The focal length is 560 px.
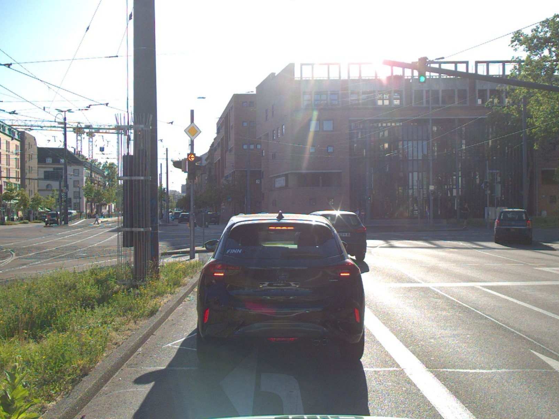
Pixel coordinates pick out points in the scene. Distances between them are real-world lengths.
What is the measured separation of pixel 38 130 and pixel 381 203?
2043 inches

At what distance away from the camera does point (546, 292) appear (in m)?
10.7

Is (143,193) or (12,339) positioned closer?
(12,339)

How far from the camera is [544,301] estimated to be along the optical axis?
9.46 meters

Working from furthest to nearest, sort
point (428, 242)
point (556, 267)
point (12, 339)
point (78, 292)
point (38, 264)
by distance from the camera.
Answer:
point (428, 242) > point (38, 264) > point (556, 267) > point (78, 292) > point (12, 339)

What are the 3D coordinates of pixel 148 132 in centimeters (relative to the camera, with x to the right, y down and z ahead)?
(-245, -136, 1056)

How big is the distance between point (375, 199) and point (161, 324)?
2658 inches

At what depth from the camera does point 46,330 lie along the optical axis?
680cm

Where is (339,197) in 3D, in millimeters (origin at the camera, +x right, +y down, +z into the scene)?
(8004, -1477, 74559)

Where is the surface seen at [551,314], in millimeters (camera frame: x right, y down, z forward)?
(4098, 1505, 8439)

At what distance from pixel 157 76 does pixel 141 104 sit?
26.1 inches

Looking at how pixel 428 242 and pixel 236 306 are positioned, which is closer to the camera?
pixel 236 306

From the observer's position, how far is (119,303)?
8491 mm

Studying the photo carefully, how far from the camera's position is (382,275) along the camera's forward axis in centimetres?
1329

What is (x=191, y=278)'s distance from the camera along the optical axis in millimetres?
11799

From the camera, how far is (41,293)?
10821 millimetres

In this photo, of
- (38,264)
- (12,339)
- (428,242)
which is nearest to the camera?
(12,339)

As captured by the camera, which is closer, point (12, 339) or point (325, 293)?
point (325, 293)

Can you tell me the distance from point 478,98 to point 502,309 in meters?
71.7

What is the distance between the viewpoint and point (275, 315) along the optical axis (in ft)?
17.1

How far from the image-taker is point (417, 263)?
16.3 metres

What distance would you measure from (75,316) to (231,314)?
8.73 feet

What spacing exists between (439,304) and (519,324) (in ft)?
5.30
